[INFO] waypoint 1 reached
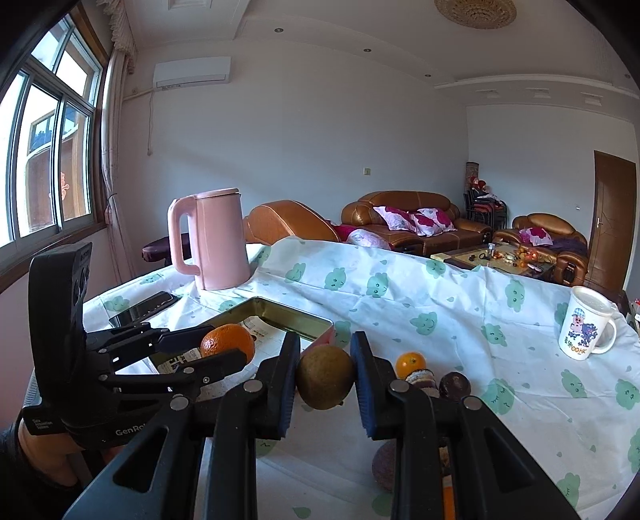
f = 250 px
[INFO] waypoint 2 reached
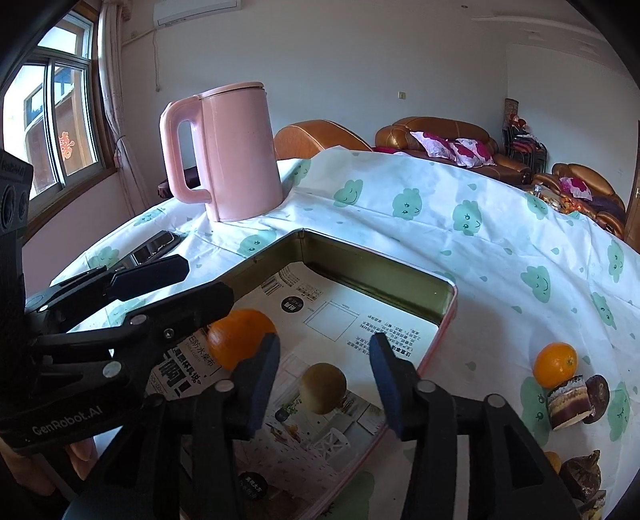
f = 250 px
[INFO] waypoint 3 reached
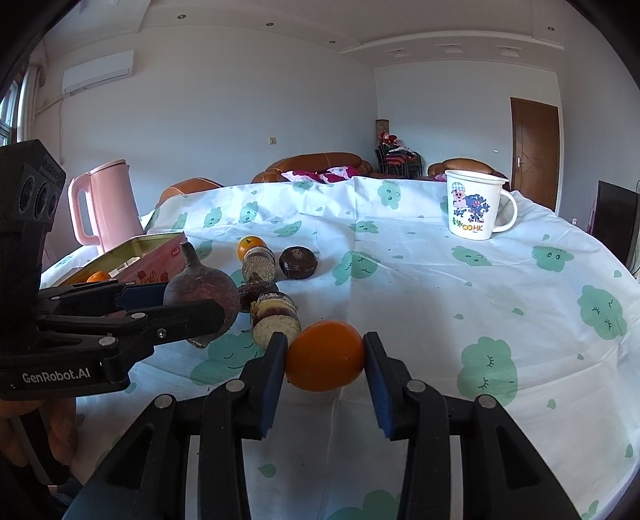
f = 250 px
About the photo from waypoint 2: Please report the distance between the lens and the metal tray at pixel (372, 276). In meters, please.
Roughly 0.2 m.

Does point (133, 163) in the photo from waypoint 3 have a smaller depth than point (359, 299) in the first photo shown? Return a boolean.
False

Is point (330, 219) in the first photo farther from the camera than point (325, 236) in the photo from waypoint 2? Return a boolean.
True

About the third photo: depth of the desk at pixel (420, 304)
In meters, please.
Roughly 0.2 m.

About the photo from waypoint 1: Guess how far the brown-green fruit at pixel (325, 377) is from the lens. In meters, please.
Roughly 0.1 m.

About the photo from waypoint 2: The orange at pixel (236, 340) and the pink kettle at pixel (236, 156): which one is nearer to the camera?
The orange.

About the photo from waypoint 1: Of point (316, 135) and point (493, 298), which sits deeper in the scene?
Point (316, 135).

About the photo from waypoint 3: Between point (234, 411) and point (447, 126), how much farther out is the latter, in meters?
Roughly 3.2 m.

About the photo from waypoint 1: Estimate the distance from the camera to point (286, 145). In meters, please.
Roughly 2.4 m.

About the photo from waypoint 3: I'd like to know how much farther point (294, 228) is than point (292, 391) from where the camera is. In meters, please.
Roughly 0.3 m.

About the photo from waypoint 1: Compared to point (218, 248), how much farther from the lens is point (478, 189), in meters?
Roughly 2.9 m.

